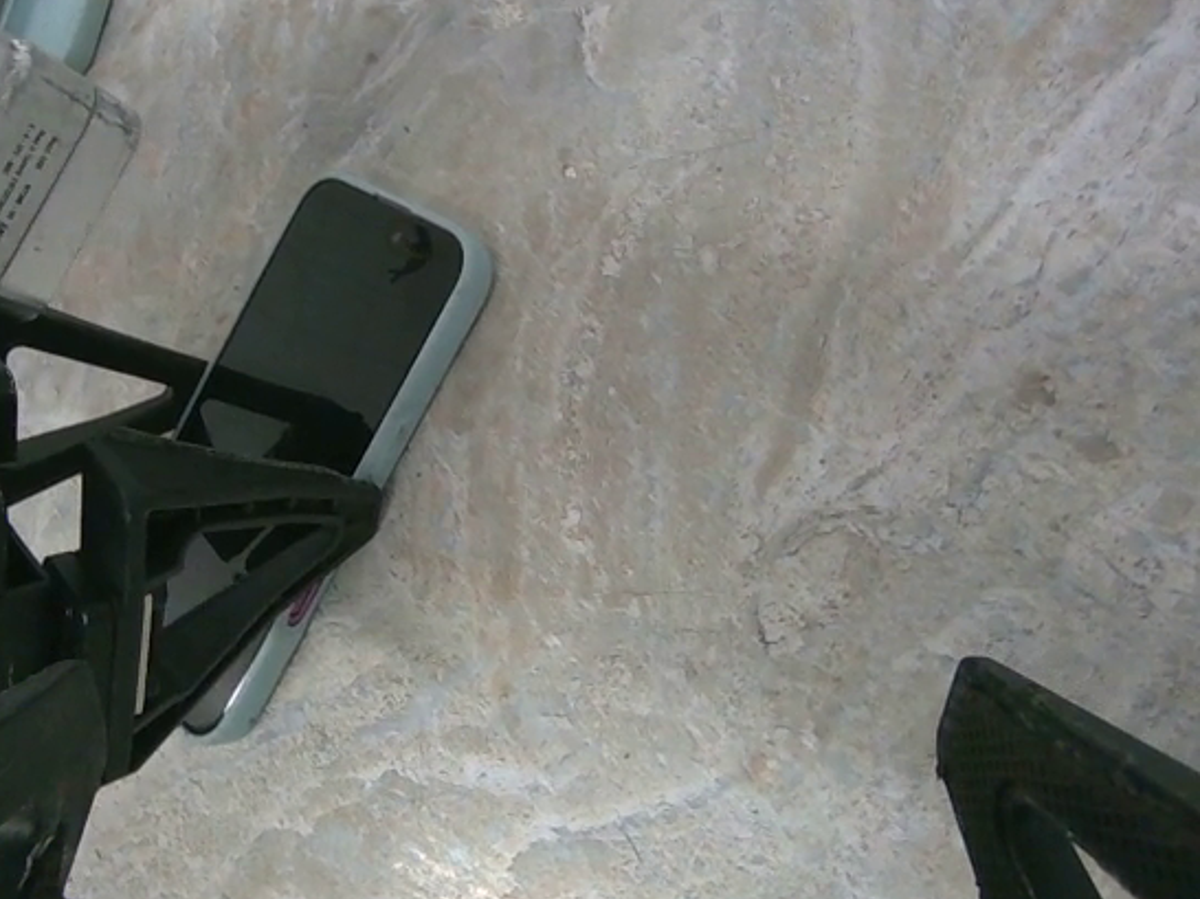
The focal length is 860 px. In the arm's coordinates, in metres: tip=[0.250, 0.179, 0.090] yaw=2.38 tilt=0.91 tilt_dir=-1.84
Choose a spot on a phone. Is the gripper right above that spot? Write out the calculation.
Phone: pixel (361, 308)
Spot straight below the gripper: (750, 693)
Gap right in the image ≈ -0.088 m
Gap up in the image ≈ 0.094 m
Image right, in the arm's axes = (cos(yaw), sin(yaw)) = (cos(2.38), sin(2.38)) = (-0.724, 0.690)
Image up, in the arm's axes = (-sin(yaw), cos(yaw)) = (-0.690, -0.724)
Move = gap right × image right + gap up × image up = -0.088 × (-0.724, 0.690) + 0.094 × (-0.690, -0.724) = (-0.001, -0.129) m
New position = tip + move = (0.250, 0.179) + (-0.001, -0.129) = (0.249, 0.050) m
Length of the move = √((-0.001)² + (-0.129)²) = 0.129 m
Lined up (within 0.02 m)? 0.129 ≥ 0.02, so no
